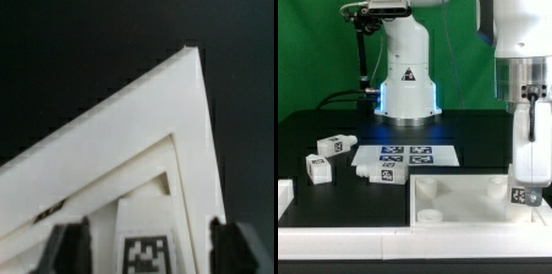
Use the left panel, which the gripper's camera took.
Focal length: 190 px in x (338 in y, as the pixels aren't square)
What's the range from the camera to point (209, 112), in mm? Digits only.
136
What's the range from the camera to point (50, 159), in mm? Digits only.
111
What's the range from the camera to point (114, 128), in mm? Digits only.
108
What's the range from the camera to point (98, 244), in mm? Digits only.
147
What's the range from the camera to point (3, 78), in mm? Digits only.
132
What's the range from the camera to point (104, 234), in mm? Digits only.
146
